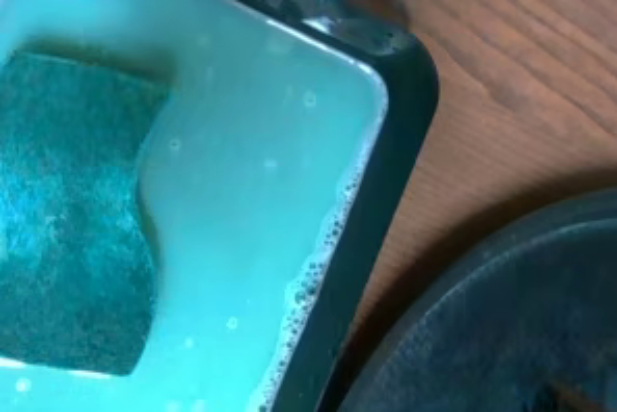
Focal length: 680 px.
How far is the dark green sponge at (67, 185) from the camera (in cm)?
25.7
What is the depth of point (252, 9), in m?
0.290
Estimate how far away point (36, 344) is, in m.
0.252
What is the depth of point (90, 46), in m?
0.278
